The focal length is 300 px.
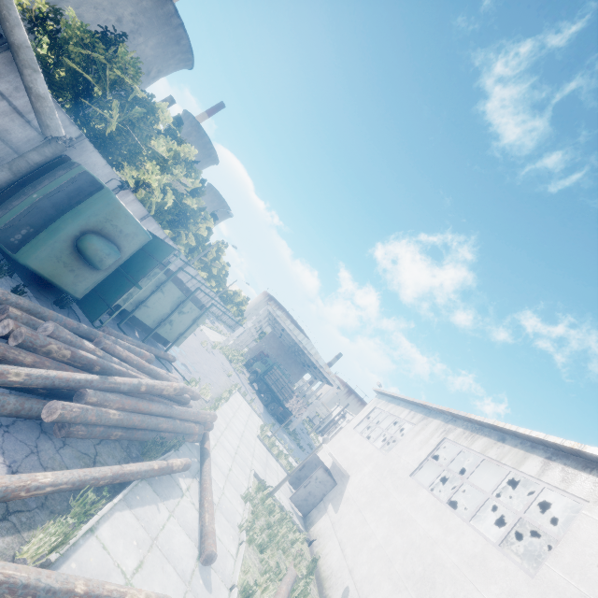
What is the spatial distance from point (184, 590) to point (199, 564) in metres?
0.84

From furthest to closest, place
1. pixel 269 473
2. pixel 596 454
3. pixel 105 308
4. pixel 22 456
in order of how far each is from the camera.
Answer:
pixel 269 473 > pixel 105 308 > pixel 596 454 > pixel 22 456

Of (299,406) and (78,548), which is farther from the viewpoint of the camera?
(299,406)

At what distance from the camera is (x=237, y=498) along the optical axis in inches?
389

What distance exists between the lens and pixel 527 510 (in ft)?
24.5

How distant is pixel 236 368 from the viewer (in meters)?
36.2

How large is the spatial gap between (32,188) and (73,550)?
27.9ft

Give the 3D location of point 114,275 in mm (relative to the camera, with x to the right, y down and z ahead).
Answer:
(-6061, -783, 9820)

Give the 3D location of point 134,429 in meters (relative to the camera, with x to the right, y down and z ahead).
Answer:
(-3.81, 3.01, 6.91)

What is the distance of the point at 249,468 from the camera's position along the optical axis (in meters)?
13.1

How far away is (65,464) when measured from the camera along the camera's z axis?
502 cm

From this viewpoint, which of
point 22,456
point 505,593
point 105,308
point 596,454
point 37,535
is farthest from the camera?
point 105,308

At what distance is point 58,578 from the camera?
3.40 metres

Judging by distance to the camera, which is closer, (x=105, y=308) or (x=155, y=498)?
(x=155, y=498)

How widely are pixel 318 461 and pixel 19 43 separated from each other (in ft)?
65.4

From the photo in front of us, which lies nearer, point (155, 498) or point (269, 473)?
point (155, 498)

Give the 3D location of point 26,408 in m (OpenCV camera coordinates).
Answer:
(-4.33, 1.74, 4.75)

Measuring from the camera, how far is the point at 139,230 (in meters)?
8.89

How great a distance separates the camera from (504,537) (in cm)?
729

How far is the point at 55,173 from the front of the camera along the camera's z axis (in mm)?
8219

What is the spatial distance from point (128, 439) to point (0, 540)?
3.38 metres

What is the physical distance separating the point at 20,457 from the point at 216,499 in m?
5.62

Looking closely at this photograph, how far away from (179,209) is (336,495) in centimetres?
2081
